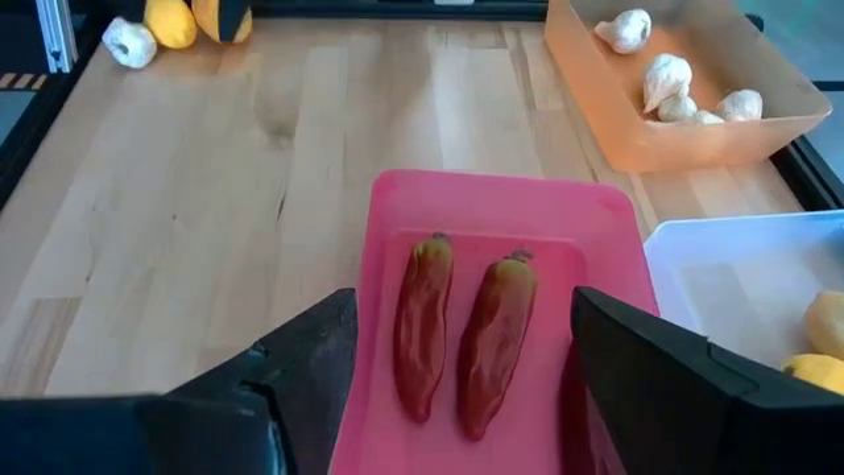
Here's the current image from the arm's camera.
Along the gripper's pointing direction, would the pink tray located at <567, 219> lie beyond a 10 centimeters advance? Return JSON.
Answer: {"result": true}
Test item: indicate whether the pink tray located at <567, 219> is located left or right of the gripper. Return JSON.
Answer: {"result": "right"}
